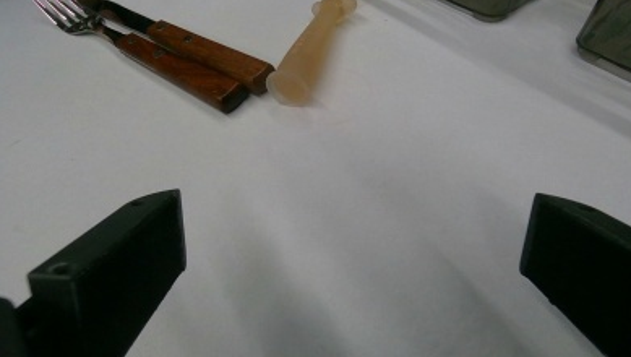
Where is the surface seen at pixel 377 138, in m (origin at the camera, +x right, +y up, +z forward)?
(0.026, 0.017, 0.150)

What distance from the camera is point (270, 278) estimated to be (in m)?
0.121

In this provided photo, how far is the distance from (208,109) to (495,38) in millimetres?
150

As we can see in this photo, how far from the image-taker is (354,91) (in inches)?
6.63

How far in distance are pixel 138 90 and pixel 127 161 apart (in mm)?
51

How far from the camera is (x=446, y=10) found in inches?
7.74

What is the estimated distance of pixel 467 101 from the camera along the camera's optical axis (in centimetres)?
15.5

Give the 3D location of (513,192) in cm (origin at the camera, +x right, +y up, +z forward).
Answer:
(7.2, -0.5, 12.7)

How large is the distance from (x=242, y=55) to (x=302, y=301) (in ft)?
0.401

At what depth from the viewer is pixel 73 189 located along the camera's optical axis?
15.6 centimetres

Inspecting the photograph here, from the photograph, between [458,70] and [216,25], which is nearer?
[458,70]

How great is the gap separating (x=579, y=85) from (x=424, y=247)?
0.106 m

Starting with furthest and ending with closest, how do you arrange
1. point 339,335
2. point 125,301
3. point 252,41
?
point 252,41
point 339,335
point 125,301

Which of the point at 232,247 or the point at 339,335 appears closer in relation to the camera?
the point at 339,335

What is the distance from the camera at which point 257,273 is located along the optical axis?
12.3 cm

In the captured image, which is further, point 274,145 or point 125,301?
point 274,145

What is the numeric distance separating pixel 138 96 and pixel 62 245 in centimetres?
8.8

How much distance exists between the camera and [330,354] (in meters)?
0.105

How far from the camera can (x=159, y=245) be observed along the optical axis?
7.6cm

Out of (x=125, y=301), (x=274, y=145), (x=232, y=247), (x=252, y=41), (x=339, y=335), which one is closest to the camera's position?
(x=125, y=301)

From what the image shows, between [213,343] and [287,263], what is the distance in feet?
0.111

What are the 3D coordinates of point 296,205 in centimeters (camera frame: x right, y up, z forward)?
(-0.7, -1.0, 13.6)

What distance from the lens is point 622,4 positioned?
14.1 cm
